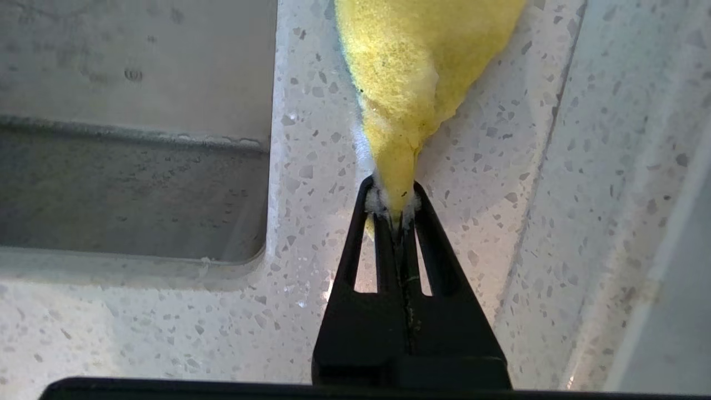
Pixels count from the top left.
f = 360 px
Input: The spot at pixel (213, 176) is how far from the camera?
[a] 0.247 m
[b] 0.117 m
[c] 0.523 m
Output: a
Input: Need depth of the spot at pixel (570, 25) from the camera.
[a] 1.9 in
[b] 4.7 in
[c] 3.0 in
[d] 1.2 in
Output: b
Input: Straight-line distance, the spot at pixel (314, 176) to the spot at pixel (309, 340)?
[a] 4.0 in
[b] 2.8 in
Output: b
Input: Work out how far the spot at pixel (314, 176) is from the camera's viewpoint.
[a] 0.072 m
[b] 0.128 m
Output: b
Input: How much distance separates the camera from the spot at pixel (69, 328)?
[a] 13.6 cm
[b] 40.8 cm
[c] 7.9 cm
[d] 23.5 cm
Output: a
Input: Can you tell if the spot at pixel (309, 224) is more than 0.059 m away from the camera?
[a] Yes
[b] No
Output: a
